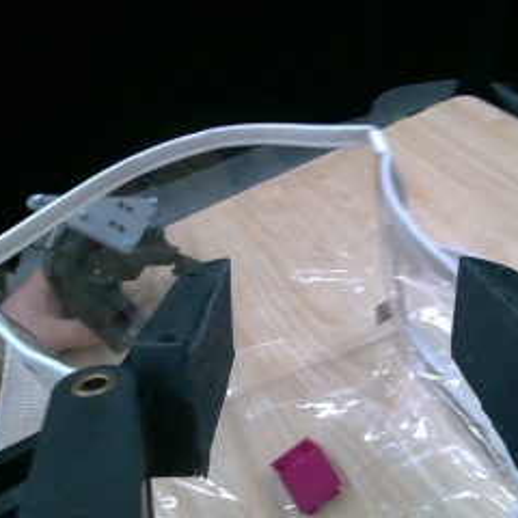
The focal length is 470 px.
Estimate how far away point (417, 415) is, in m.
0.34
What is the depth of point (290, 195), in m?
0.53
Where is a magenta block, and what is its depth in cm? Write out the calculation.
Position in the image: (303, 467)
Opposite edges: (288, 489), (328, 463)
Size in pixels = sqrt((328 - 288)**2 + (489 - 463)**2) = 48 px
True size ~ 3.0 cm
Depth = focal length * true size / size in pixels = 470 * 3.0 / 48 = 29.4 cm
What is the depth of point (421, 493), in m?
0.30
